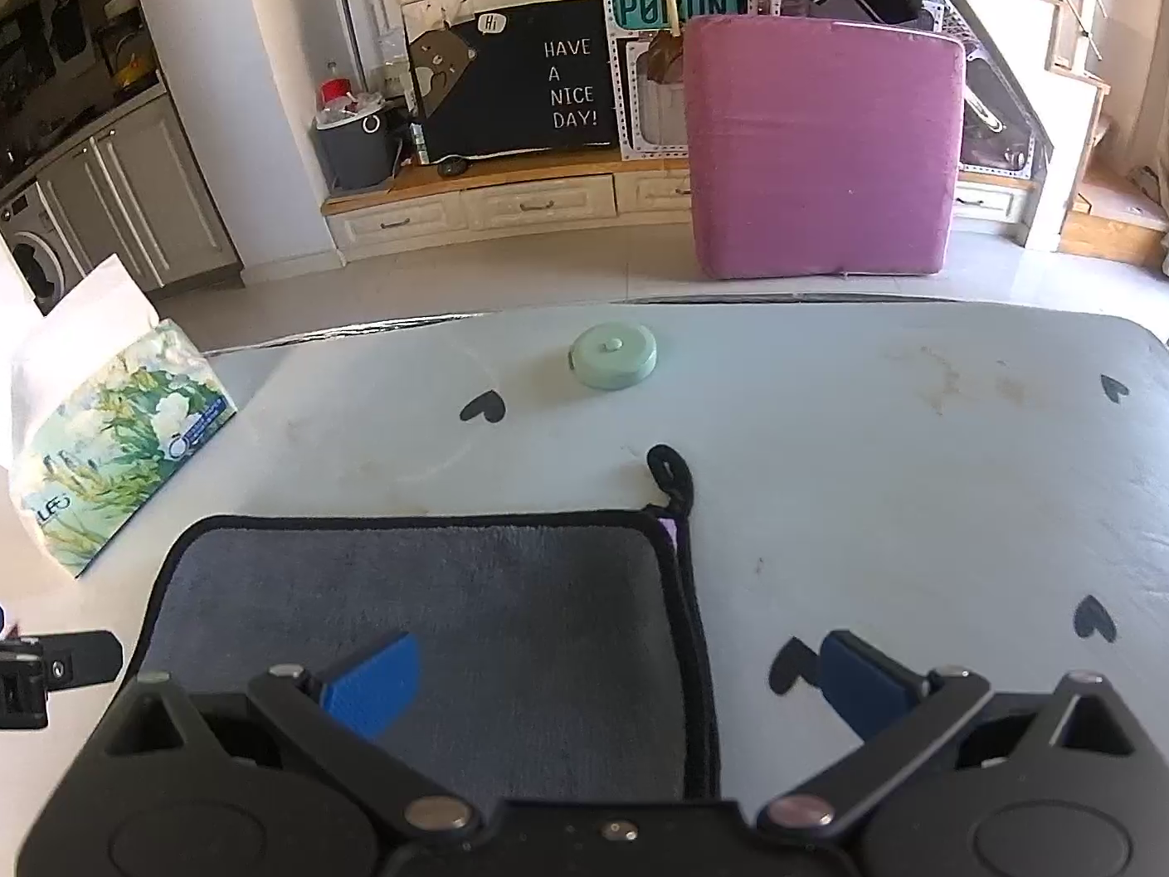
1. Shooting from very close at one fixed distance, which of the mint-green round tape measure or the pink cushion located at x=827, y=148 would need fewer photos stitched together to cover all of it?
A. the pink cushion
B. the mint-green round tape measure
B. the mint-green round tape measure
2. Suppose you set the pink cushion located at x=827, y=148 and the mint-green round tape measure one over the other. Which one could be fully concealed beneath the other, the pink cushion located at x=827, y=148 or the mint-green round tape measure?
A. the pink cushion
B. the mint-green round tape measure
B. the mint-green round tape measure
